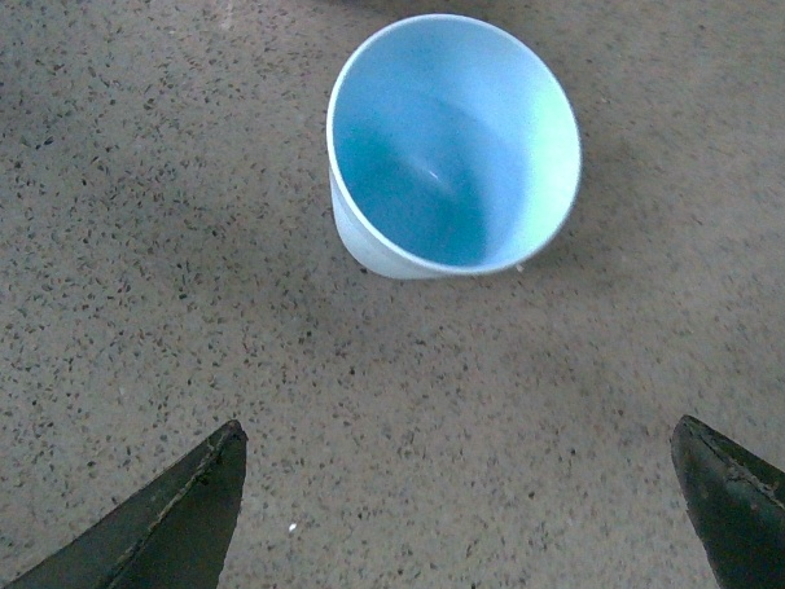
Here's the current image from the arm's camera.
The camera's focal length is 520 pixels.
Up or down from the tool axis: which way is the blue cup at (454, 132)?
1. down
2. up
2
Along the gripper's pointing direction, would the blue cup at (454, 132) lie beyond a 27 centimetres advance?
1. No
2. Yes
1
